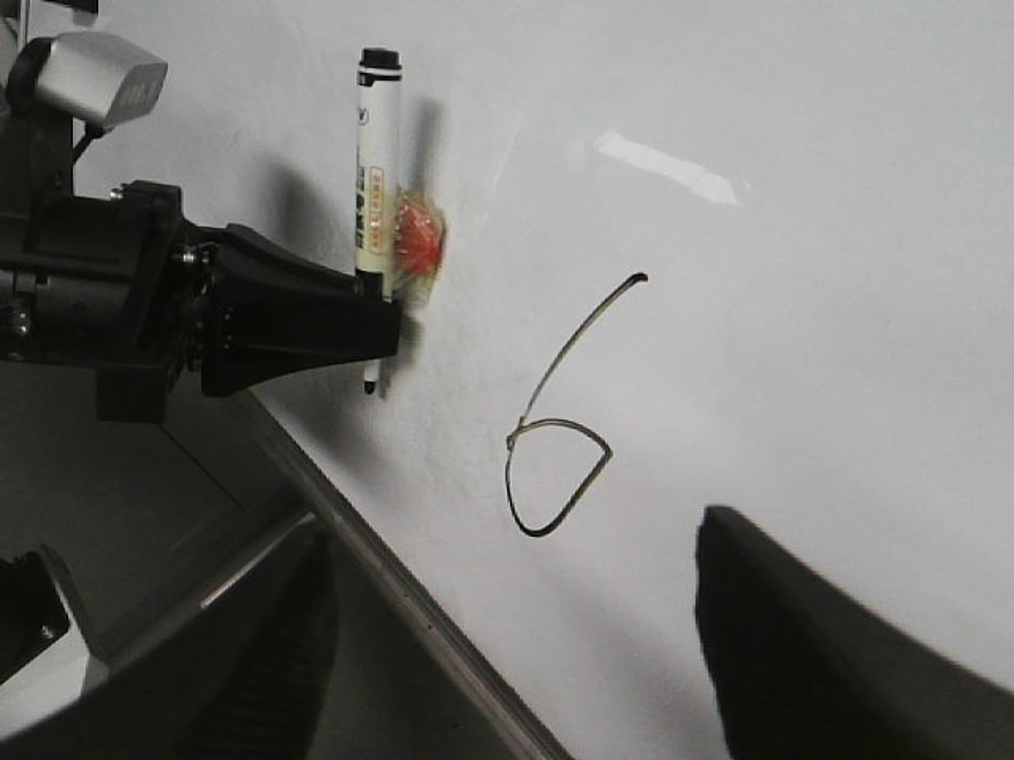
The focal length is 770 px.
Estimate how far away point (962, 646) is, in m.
0.180
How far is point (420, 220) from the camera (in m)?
0.308
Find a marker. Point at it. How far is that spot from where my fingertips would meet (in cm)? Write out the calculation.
Where the fingertips would meet: pixel (517, 574), depth ≈ 11.7 cm
Marker: pixel (377, 67), depth ≈ 27.4 cm
Ahead = object depth - fingertip depth = 27.4 - 11.7 = 15.7 cm
Right of the fingertips ≈ -4.8 cm
Down from the fingertips ≈ -13.6 cm
Distance = √(ahead² + right² + down²) = √(15.7² + (-4.8)² + (-13.6)²) = 21.3 cm
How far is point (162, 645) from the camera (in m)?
0.079
